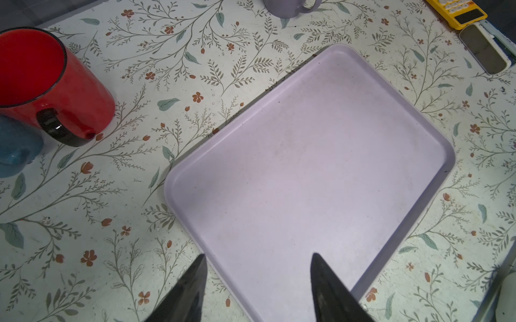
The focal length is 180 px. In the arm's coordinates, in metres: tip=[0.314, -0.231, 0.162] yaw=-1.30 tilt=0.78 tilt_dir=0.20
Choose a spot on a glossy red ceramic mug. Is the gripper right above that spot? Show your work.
Glossy red ceramic mug: pixel (54, 96)
Where the gripper would land: (248, 241)
Offset right in the image ≈ -0.197 m
Offset up in the image ≈ 0.134 m
Image right, in the arm's axes = (cos(yaw), sin(yaw)) = (cos(-1.30), sin(-1.30)) = (0.267, -0.964)
Image up, in the arm's axes = (-sin(yaw), cos(yaw)) = (0.964, 0.267)
Move = offset right × image right + offset up × image up = -0.197 × (0.267, -0.964) + 0.134 × (0.964, 0.267) = (0.077, 0.226) m
Goal = tip + move = (0.314, -0.231) + (0.077, 0.226) = (0.391, -0.005) m
Distance to move = √(0.077² + 0.226²) = 0.239 m
Lined up (within 0.02 m)? 0.239 ≥ 0.02, so no
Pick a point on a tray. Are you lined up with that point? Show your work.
Tray: pixel (321, 175)
Where the gripper would land: (248, 241)
Offset right in the image ≈ 0.106 m
Offset up in the image ≈ 0.082 m
Image right, in the arm's axes = (cos(yaw), sin(yaw)) = (cos(-1.30), sin(-1.30)) = (0.267, -0.964)
Image up, in the arm's axes = (-sin(yaw), cos(yaw)) = (0.964, 0.267)
Move = offset right × image right + offset up × image up = 0.106 × (0.267, -0.964) + 0.082 × (0.964, 0.267) = (0.107, -0.080) m
Goal = tip + move = (0.314, -0.231) + (0.107, -0.080) = (0.421, -0.311) m
Distance to move = √(0.107² + (-0.080)²) = 0.134 m
Lined up (within 0.02 m)? 0.134 ≥ 0.02, so no
